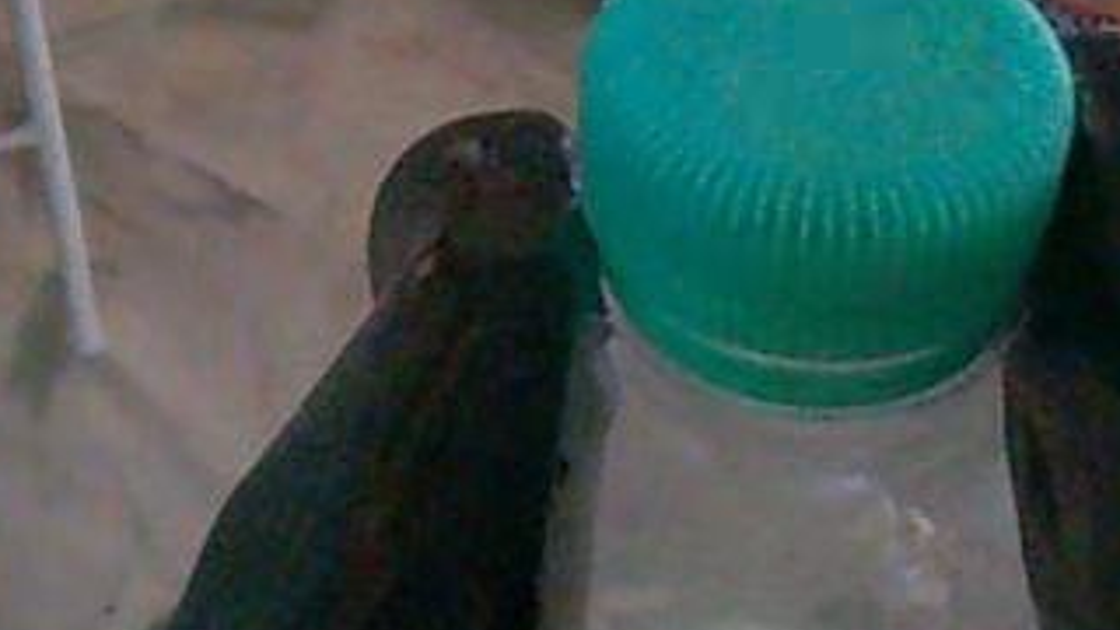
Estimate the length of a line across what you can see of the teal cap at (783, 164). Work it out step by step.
True size: about 2.6 cm
Edges: (583, 144), (1054, 191)
Size in the image = sqrt((1054 - 583)^2 + (191 - 144)^2) = 473 px
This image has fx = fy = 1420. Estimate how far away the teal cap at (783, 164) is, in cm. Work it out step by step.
Distance from the camera = focal length * true size / size in the image = 1420 * 2.6 / 473 = 7.8 cm
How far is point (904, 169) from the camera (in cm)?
7.5
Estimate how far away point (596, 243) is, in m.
0.082
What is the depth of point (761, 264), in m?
0.074
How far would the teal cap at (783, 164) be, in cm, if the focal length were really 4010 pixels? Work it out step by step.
Distance from the camera = focal length * true size / size in the image = 4010 * 2.6 / 473 = 22.0 cm
